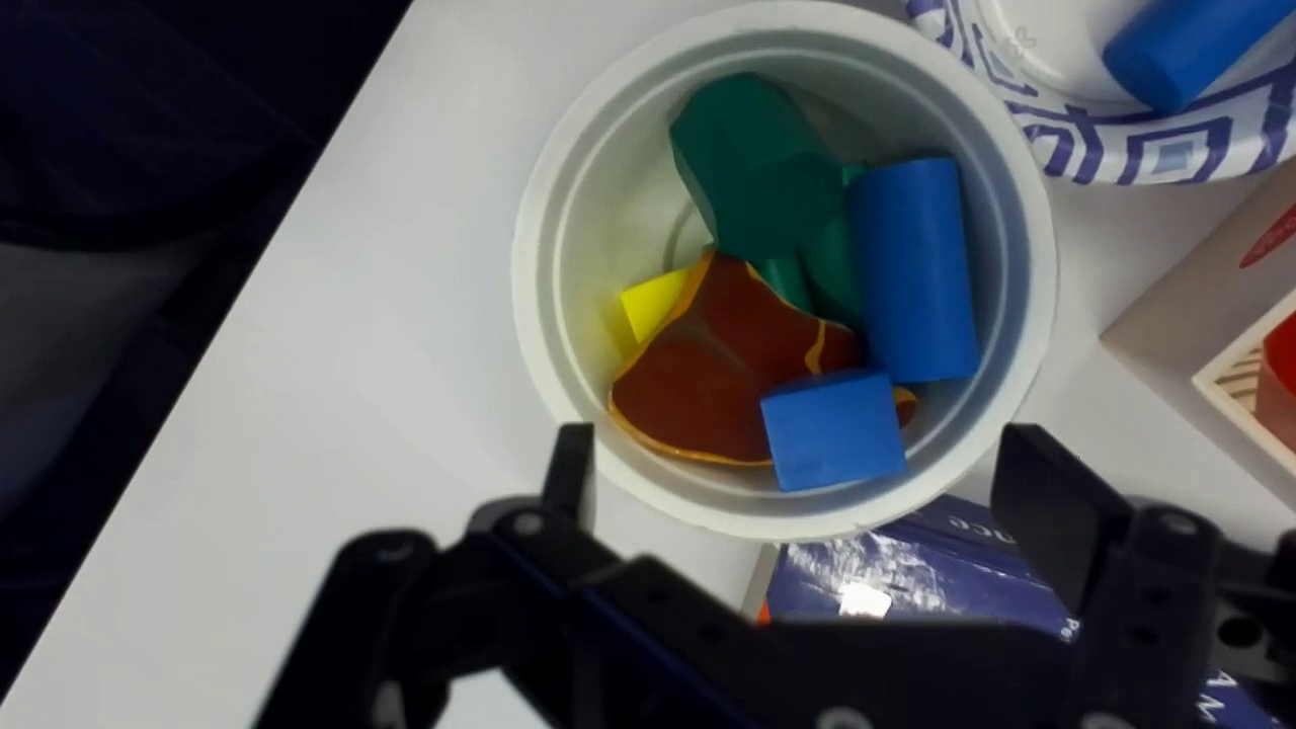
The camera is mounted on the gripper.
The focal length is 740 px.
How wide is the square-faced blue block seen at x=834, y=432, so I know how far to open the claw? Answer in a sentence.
From the image, the width of the square-faced blue block seen at x=834, y=432 is estimated at 0.039m.
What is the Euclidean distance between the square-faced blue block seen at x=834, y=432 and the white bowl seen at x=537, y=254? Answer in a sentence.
The white bowl seen at x=537, y=254 lies at a distance from the square-faced blue block seen at x=834, y=432 of about 0.104m.
